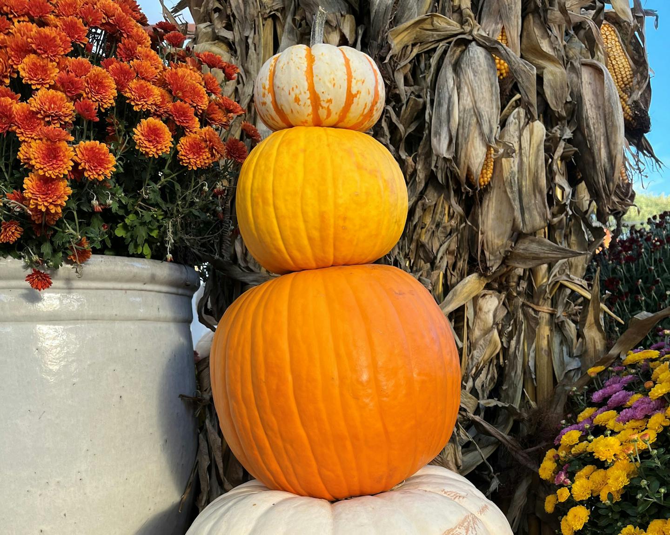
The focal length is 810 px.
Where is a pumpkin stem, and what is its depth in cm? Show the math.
Position in the image: (318, 27)
Edge pixels: (313, 45), (321, 7)
Apparent size = √((321 - 313)² + (45 - 7)²) = 39 px
Real size ≈ 4.9 cm
Distance = focal length · real size / apparent size = 810 · 4.9 / 39 = 101.8 cm
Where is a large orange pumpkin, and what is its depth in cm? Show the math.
Position in the image: (336, 381)
Edge pixels: (214, 395), (457, 365)
Apparent size = √((457 - 214)² + (395 - 365)²) = 245 px
Real size ≈ 26.7 cm
Distance = focal length · real size / apparent size = 810 · 26.7 / 245 = 88.3 cm
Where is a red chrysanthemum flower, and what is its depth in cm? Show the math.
Position in the image: (47, 157)
Edge pixels: (19, 150), (71, 163)
Apparent size = √((71 - 19)² + (163 - 150)²) = 54 px
Real size ≈ 6.1 cm
Distance = focal length · real size / apparent size = 810 · 6.1 / 54 = 91.5 cm
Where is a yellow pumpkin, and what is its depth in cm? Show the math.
Position in the image: (320, 199)
Edge pixels: (236, 205), (406, 193)
Apparent size = √((406 - 236)² + (205 - 193)²) = 170 px
Real size ≈ 19.3 cm
Distance = focal length · real size / apparent size = 810 · 19.3 / 170 = 92.0 cm
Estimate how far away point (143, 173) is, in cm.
104.0
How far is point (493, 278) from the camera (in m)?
1.151
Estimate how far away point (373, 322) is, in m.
0.872
